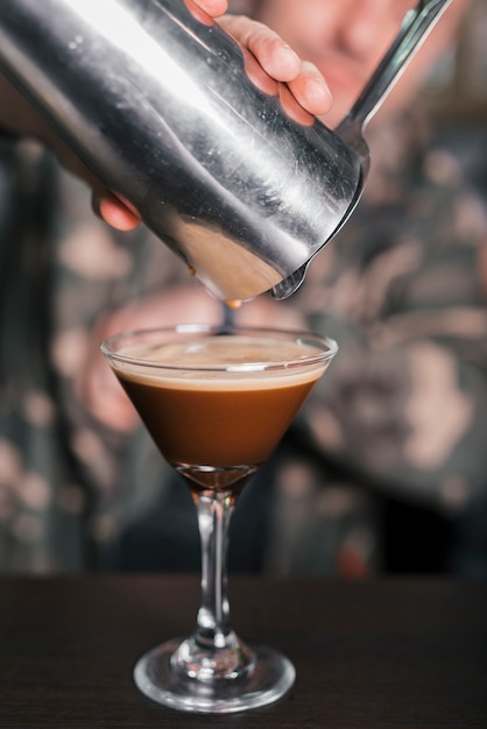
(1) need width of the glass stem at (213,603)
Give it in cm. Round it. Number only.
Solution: 1
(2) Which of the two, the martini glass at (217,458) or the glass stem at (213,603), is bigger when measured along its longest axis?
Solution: martini glass
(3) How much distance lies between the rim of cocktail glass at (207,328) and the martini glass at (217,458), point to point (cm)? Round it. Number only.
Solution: 8
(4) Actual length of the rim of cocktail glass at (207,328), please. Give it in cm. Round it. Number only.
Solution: 10
